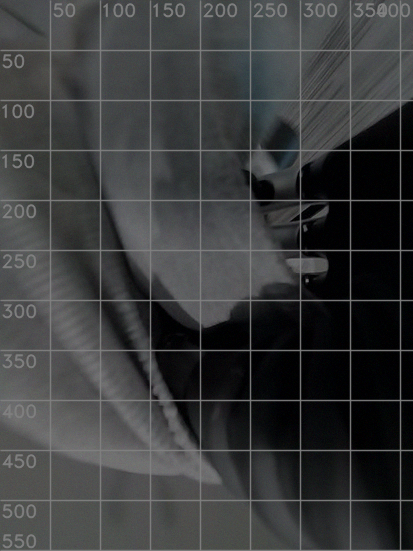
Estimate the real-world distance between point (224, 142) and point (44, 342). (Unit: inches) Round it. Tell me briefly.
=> I'd say 3 inches.
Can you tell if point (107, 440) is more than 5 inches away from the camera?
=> No
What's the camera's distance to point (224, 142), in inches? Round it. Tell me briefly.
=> Its depth is about 3 inches.
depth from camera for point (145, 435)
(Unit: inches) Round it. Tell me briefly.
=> 3 inches or so.
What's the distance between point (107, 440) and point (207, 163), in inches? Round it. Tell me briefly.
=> The distance is about 3 inches.
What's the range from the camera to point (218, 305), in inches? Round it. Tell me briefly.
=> About 3 inches.
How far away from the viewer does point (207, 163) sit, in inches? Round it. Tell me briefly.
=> Depth: 3 inches.
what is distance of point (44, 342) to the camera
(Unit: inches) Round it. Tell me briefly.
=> That's 3 inches.
